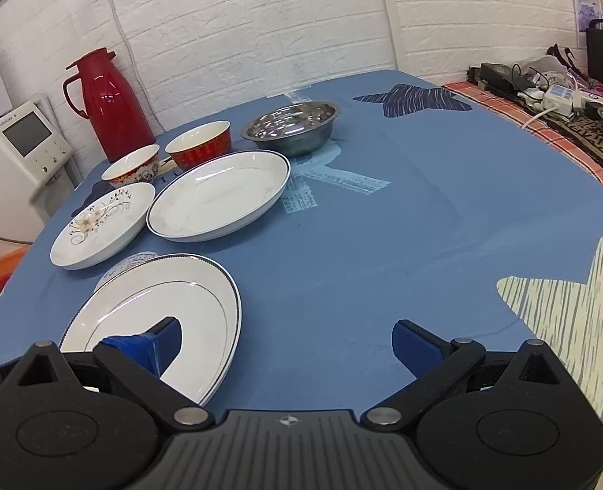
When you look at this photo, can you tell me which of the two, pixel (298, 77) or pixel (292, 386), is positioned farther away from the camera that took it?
pixel (298, 77)
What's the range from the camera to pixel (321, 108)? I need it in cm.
46.5
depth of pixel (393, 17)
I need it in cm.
69.7
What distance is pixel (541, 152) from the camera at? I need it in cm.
32.2
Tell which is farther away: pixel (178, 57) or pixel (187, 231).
pixel (178, 57)
